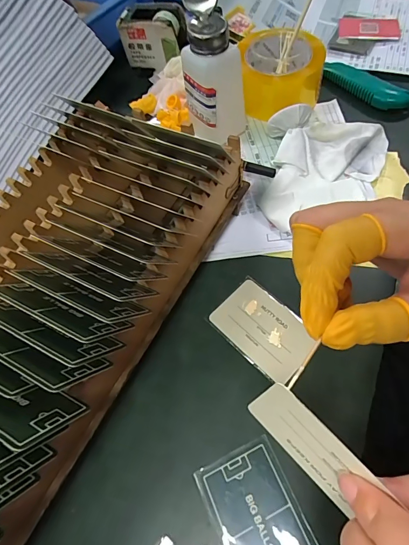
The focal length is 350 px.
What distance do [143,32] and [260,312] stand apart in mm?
384

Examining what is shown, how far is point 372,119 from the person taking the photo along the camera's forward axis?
402 millimetres

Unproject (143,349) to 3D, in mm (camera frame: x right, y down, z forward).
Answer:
(-48, 61, 291)

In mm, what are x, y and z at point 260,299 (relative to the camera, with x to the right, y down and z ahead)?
(51, 24, 319)

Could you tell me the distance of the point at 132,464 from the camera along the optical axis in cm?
27.1

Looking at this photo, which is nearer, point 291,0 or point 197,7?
point 197,7

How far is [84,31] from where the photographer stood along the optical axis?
1.331 feet

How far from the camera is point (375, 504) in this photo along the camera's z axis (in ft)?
0.435

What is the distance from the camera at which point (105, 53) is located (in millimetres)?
429

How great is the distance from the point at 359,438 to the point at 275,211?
0.680 ft

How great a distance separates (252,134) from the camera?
418mm

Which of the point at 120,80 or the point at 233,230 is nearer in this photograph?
the point at 233,230

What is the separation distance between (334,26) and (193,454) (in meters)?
0.589

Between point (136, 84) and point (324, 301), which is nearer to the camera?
point (324, 301)

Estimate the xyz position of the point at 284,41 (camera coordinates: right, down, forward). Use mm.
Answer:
(97, -282, 408)

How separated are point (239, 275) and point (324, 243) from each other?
175mm

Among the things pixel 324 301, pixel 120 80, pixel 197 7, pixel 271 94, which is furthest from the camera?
pixel 120 80

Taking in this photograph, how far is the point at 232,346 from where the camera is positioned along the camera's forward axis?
0.305 meters

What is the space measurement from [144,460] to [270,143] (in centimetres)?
34.4

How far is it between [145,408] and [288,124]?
318 mm

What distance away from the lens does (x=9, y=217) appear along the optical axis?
1.055ft

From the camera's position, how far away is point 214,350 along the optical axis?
304 mm

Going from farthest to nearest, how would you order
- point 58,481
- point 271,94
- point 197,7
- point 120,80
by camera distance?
1. point 120,80
2. point 271,94
3. point 197,7
4. point 58,481
